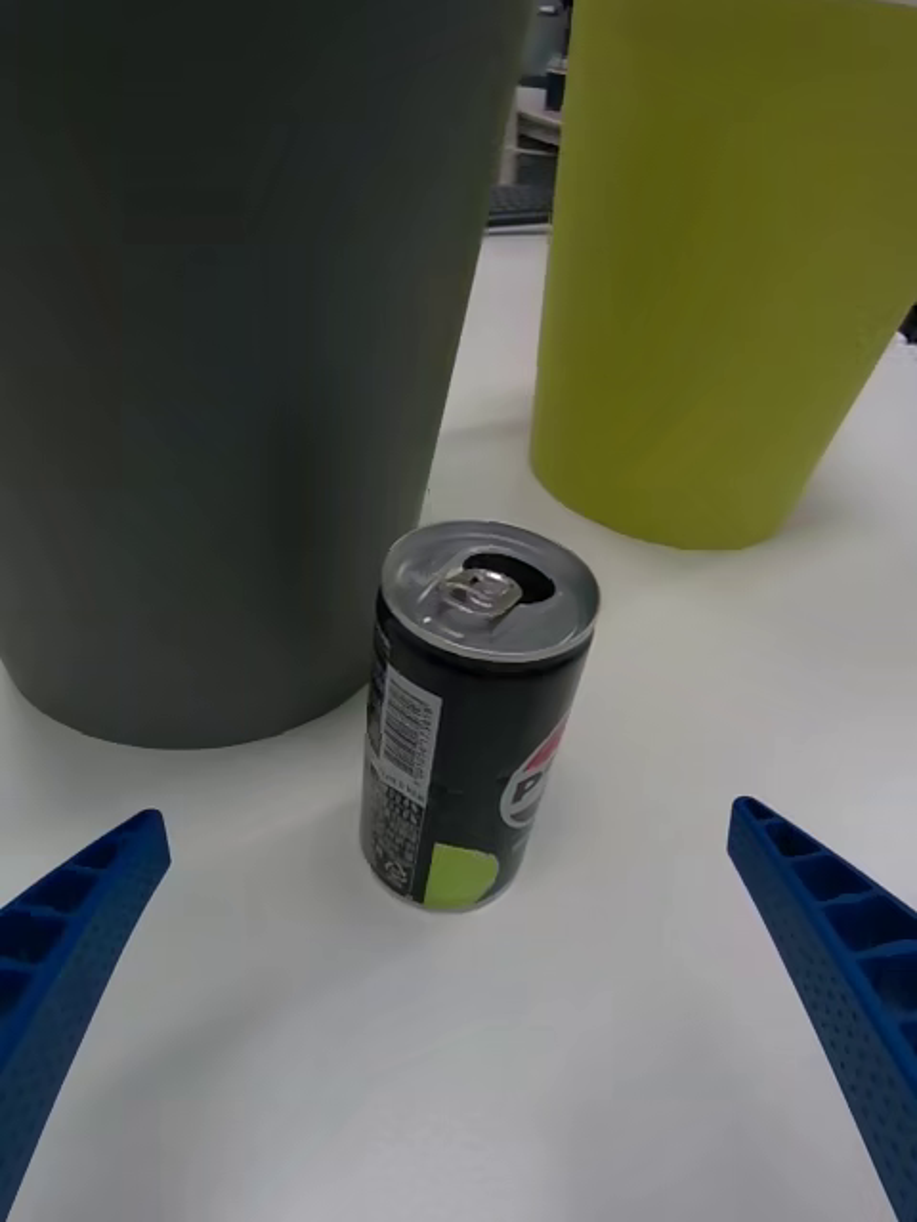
### how wide the small dark can is? Report lengths in cm. Reply in plain English.
Maybe 4.8 cm.

### Along its longest axis, how long is the small dark can? Report lengths in cm. Reply in plain English.
close to 11.4 cm

### Measure how far the gray bin at [232, 344] and the yellow-green bin at [721, 256] are from each other. Report lengths in cm. Reply in plain English.
22.2 cm

### Which is nearer to the camera, would you say: the yellow-green bin at [721, 256] or the gray bin at [232, 344]? Reply in plain English.
That's the gray bin.

### Find the distance between the small dark can and the camera. Report lengths in cm. Reply in plain English.
Roughly 17.3 cm from the viewpoint.

